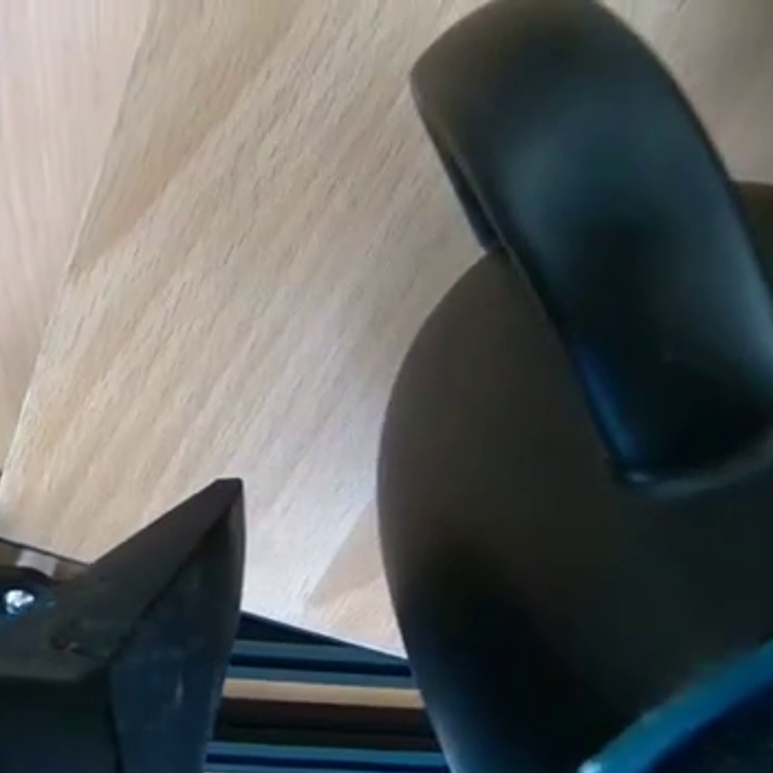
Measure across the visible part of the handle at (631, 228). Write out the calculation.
True span ~ 1.9 cm
Opposite edges: (531, 285), (726, 174)
Apparent span = sqrt((726 - 531)**2 + (285 - 174)**2) = 224 px
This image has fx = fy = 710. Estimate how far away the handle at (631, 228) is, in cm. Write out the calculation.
Distance from the camera = focal length * true span / apparent span = 710 * 1.9 / 224 = 6.0 cm
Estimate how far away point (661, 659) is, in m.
0.061
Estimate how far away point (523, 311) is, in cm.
9.3
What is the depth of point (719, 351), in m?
0.065
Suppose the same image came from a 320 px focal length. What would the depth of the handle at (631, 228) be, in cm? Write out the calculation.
Distance from the camera = focal length * true span / apparent span = 320 * 1.9 / 224 = 2.7 cm
